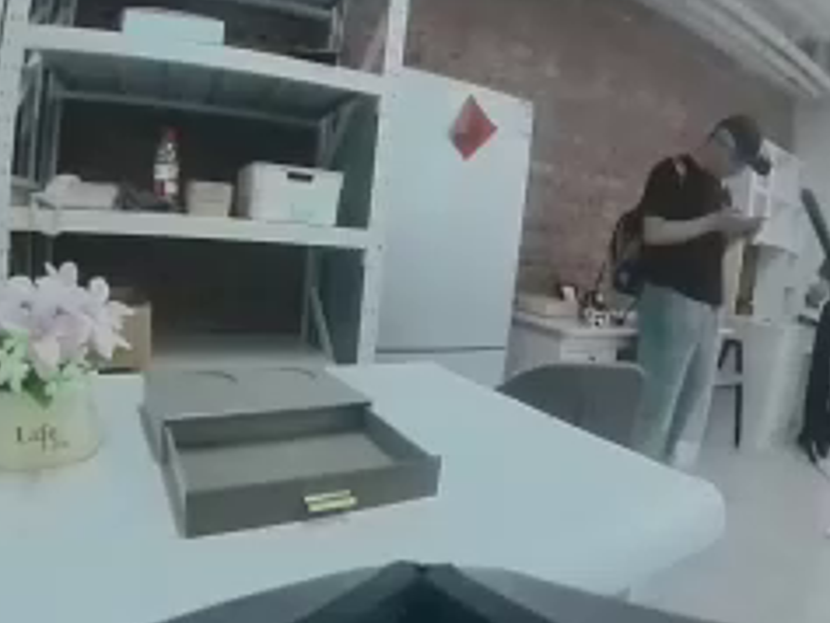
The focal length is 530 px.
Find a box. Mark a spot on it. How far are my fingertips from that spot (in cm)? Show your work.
Where the fingertips would meet: at (436, 558), depth ≈ 11.0 cm
Box: at (271, 194), depth ≈ 131.8 cm
Forward = object depth - fingertip depth = 131.8 - 11.0 = 120.8 cm
Right of the fingertips ≈ -33.8 cm
Down from the fingertips ≈ -36.5 cm
Total distance = √(forward² + right² + down²) = √(120.8² + (-33.8)² + (-36.5)²) = 130.6 cm
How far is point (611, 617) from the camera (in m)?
0.077
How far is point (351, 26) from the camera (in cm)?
194.7
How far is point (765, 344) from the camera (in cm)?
280.1
